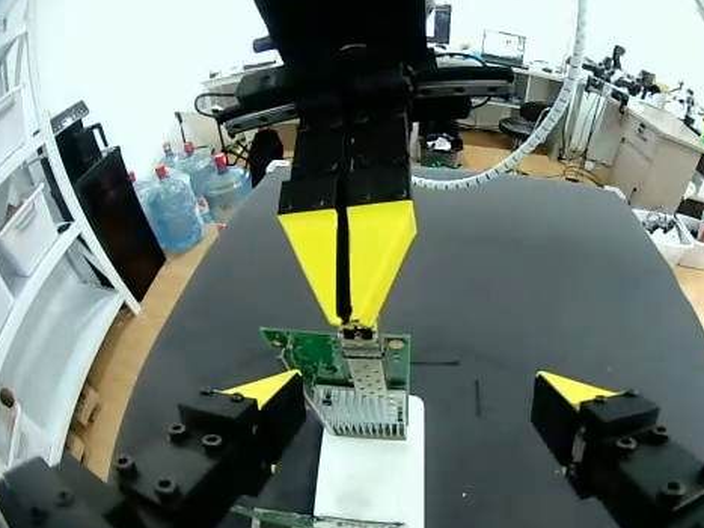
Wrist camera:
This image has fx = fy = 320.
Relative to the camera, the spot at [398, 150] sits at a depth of 0.108 meters.
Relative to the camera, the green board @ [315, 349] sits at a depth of 0.139 meters.
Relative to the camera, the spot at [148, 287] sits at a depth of 1.466 meters.
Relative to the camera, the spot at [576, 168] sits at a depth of 1.983 meters.
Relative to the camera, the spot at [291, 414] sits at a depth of 0.096 meters.
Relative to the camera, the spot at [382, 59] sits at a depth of 0.112 meters.
